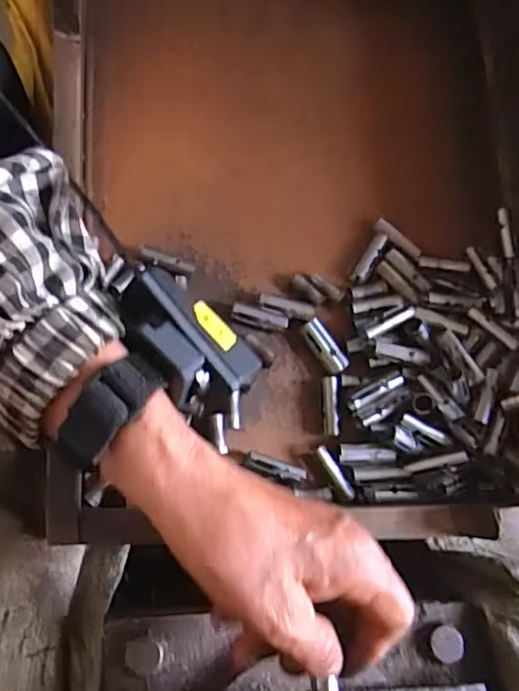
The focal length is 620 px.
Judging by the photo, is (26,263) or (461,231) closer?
(26,263)

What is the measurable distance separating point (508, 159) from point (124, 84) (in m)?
0.286

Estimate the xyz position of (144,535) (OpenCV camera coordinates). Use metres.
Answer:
(-0.062, 0.101, 0.319)

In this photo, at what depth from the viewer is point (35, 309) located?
0.244 metres

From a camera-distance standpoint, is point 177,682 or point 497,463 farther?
point 497,463

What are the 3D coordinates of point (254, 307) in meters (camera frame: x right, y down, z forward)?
(-0.005, -0.024, 0.407)

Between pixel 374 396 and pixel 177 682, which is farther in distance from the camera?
pixel 374 396

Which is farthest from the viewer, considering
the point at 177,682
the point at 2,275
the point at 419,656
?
the point at 419,656

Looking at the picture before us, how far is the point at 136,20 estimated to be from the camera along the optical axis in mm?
465

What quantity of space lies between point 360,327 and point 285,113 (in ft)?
0.591

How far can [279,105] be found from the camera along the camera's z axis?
0.477 metres

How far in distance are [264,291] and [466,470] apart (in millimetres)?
169

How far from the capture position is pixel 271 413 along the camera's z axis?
1.323ft

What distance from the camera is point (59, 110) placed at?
14.80 inches

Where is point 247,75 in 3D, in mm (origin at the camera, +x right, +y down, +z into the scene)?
(-12, -198, 468)

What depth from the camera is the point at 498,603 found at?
363 millimetres

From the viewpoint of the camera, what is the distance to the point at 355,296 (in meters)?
0.424

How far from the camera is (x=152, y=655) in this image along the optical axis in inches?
12.21

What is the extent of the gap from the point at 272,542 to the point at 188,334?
0.096 metres

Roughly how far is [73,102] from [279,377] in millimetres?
213

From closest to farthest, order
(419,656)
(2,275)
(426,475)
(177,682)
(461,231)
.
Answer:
(2,275)
(177,682)
(419,656)
(426,475)
(461,231)

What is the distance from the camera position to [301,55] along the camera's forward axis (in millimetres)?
494

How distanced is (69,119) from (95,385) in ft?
0.661
